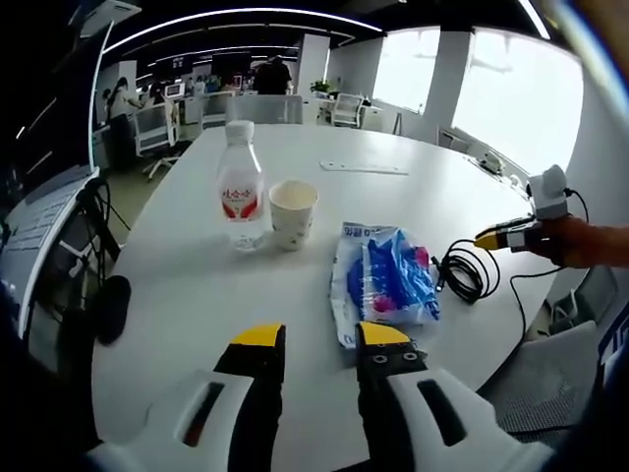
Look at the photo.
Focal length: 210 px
Operator: Not the pixel distance, the real one: how far is the blue packet at x=382, y=281 from the point at x=336, y=315? Measure in meters.
Robot: 0.076 meters.
Operator: I need the actual distance from the point at x=182, y=327 to the point at x=210, y=200, not the on-screen one. Measure in meters.
Robot: 0.266 meters.
Operator: Work out how far the blue packet at x=382, y=281 is from the camera's viewpoint. Measure in meters.
Robot: 0.252 meters.
Operator: Distance of the point at x=417, y=144 relative to the point at x=325, y=106? Measure in meters.
Robot: 2.628 meters.
Operator: closest to cam between the point at x=417, y=144 and the point at x=219, y=154?
Robot: The point at x=219, y=154.
Operator: Where along the depth axis is the point at x=371, y=94, counting from the camera? Measure in meters.
Robot: 3.728 meters.
Operator: Work out which of the point at x=182, y=327 and the point at x=210, y=200 is closer to the camera.
Robot: The point at x=182, y=327.
